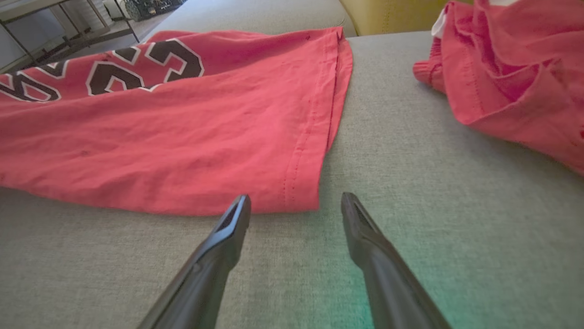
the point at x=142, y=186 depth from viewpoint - 14 cm
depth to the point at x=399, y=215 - 12 cm
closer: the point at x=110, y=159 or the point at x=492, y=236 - the point at x=492, y=236
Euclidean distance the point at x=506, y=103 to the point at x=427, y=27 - 40 cm
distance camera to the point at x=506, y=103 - 12 cm
